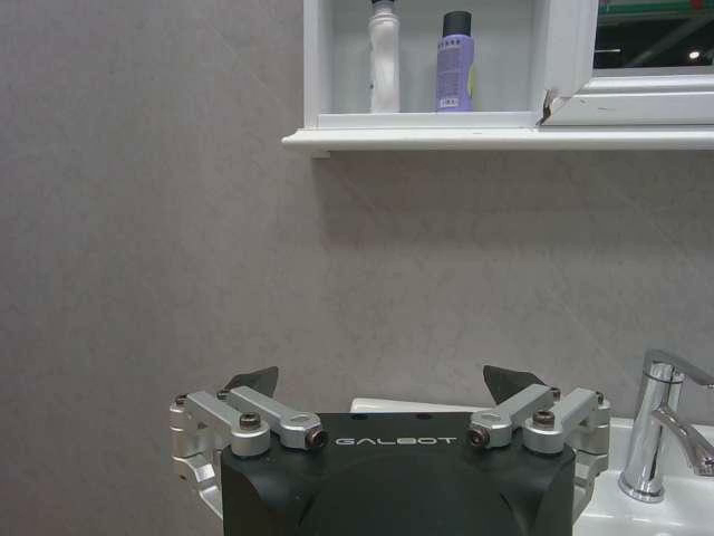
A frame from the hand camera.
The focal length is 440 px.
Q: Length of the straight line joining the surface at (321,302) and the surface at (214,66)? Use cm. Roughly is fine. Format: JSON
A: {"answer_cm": 39}
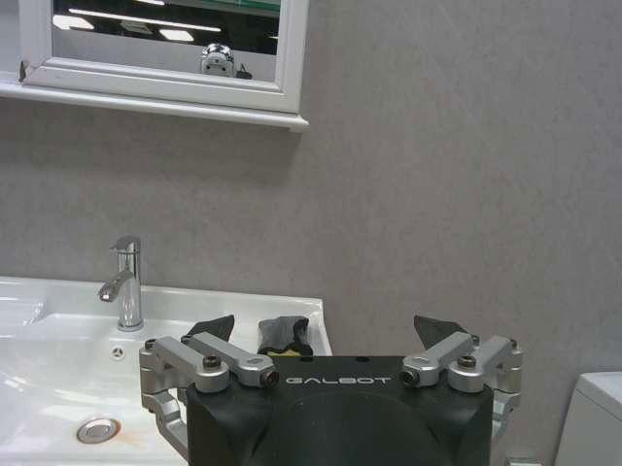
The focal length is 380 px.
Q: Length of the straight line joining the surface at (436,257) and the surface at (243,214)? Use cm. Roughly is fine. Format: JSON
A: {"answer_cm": 45}
